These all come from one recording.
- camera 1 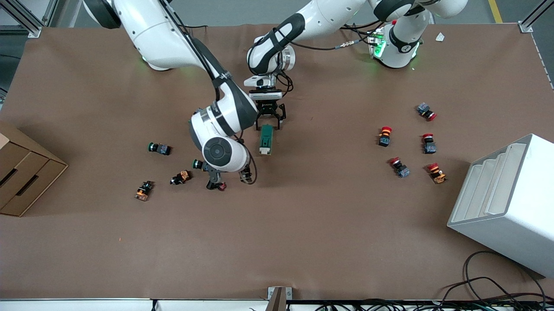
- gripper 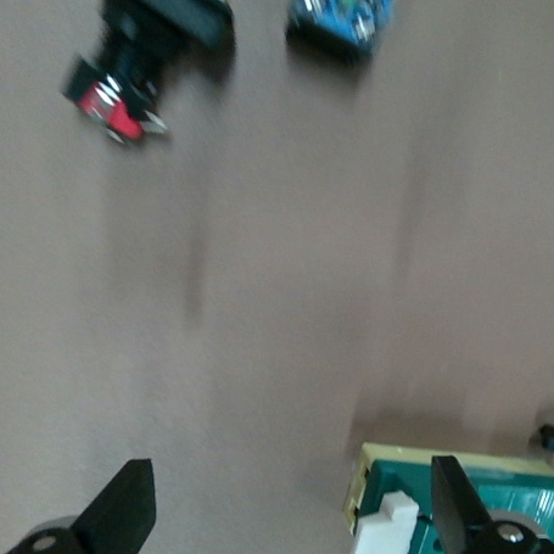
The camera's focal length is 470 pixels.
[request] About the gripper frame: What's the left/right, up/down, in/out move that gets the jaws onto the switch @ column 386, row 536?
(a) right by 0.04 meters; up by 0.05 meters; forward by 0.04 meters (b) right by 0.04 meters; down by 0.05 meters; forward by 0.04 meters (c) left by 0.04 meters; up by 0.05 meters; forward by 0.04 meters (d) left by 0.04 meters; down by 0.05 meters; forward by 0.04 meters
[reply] b
